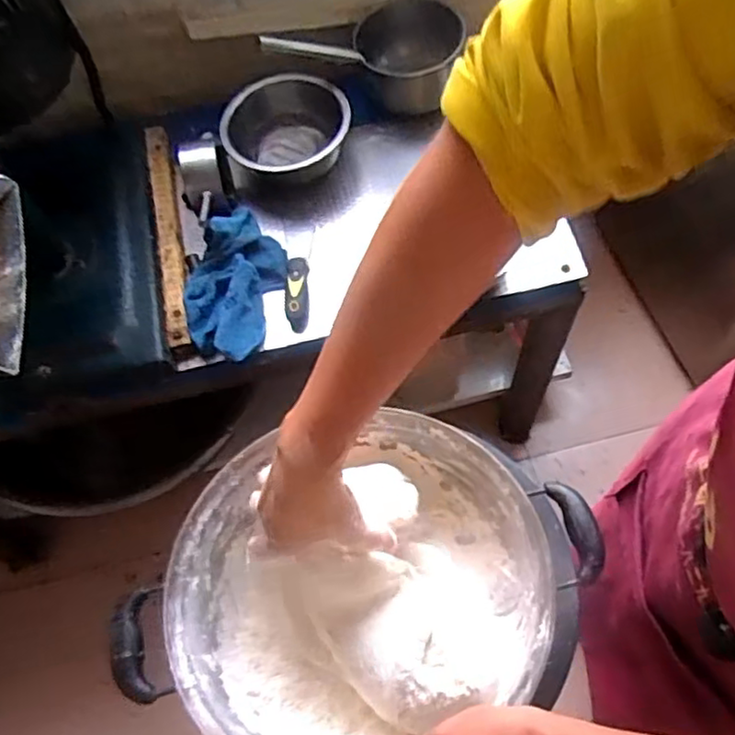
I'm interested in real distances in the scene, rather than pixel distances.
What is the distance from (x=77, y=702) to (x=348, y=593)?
0.94 metres

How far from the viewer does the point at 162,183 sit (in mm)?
1013

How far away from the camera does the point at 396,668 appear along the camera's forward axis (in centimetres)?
43.0

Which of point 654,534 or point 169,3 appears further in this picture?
point 169,3

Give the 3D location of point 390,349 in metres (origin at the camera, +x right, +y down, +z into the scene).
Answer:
(0.014, -0.008, 0.357)

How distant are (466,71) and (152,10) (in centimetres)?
93.8

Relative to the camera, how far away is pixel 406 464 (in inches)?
21.63

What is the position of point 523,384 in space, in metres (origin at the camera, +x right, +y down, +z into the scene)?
(0.305, 0.037, 1.252)

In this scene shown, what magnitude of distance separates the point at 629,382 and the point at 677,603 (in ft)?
3.23

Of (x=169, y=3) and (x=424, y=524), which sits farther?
(x=169, y=3)

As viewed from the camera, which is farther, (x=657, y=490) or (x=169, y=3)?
(x=169, y=3)

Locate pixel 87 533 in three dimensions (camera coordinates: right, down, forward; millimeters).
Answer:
(-538, 326, 1269)

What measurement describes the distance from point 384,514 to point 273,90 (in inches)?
29.81

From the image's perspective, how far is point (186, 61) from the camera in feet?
3.75

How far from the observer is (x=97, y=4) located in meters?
1.03

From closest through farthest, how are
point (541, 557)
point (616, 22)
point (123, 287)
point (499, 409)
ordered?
point (616, 22), point (541, 557), point (123, 287), point (499, 409)

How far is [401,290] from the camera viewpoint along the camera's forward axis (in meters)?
0.33

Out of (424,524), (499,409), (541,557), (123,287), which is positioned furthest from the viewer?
(499,409)

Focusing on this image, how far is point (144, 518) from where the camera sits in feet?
4.20

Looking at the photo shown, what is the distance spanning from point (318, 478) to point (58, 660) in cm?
110.0

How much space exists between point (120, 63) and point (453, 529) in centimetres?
96.1

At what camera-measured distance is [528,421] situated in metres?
1.28

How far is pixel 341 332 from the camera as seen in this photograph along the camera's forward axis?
1.137 ft
